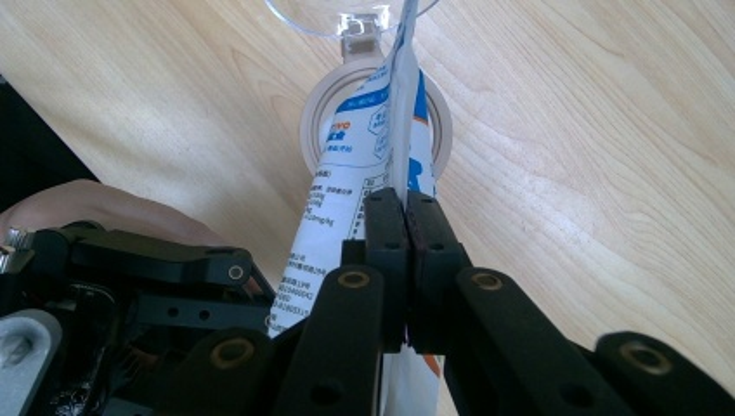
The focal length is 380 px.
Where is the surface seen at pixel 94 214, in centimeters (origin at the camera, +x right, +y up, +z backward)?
(-11.5, -0.3, -15.8)

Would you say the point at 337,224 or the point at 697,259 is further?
the point at 697,259

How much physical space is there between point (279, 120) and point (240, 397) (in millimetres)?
257

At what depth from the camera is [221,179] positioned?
0.927 ft

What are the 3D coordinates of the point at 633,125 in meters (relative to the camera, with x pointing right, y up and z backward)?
(0.209, 0.064, -0.293)

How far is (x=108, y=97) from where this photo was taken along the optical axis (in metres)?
0.279

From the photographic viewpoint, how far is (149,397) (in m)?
0.135

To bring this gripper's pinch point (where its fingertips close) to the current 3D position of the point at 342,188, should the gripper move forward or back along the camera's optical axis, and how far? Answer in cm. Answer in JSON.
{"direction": "forward", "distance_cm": 3.9}

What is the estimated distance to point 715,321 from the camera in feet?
0.975

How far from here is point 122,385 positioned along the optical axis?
13.1 cm

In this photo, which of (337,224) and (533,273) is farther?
(533,273)

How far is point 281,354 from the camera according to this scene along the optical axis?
0.060 m

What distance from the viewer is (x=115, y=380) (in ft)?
0.422

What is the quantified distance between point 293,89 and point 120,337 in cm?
21.0

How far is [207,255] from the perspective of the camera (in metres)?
0.132

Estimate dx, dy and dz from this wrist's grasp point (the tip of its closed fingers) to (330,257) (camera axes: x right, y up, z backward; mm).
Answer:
(-22, -11, -23)

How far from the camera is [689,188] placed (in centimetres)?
29.5

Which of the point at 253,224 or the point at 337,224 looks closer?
the point at 337,224

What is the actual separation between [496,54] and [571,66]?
59mm

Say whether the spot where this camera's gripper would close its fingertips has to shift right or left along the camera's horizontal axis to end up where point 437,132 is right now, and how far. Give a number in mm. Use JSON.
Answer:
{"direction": "right", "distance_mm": 28}

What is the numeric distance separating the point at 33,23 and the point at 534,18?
376 millimetres

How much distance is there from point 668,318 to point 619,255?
6.4cm

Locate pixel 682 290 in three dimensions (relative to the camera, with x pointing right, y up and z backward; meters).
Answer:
(0.250, -0.065, -0.296)

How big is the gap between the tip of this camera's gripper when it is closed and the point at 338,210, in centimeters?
3.9

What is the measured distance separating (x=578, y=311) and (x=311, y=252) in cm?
24.9
